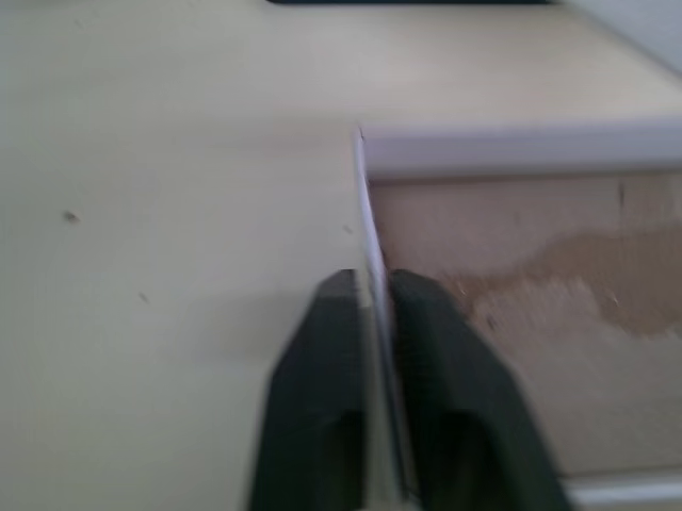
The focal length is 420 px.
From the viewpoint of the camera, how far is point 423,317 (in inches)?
2.87

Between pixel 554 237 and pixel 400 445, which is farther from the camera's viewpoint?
pixel 554 237

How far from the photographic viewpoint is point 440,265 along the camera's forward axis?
116mm

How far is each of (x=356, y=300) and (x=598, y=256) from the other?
8.4 cm

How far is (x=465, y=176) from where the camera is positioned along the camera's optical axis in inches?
5.29

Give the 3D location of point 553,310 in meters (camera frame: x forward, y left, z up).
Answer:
(0.110, -0.058, -0.015)

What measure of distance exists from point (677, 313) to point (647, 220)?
0.106ft

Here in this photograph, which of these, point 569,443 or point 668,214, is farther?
point 668,214

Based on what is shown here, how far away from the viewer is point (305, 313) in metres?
0.08

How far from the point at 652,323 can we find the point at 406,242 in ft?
0.22

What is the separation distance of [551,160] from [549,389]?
0.252ft

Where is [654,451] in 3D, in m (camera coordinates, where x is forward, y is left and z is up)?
(0.092, -0.071, -0.044)

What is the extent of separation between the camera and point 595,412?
97 millimetres

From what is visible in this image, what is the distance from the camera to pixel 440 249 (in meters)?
0.12

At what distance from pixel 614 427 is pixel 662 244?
0.06 metres

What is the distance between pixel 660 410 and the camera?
9.7 cm

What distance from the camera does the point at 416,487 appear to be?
0.07 meters

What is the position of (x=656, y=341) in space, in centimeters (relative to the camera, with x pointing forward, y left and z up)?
(10.7, -8.3, -2.2)

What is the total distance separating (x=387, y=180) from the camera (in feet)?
0.43

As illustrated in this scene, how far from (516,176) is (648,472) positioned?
0.09 meters
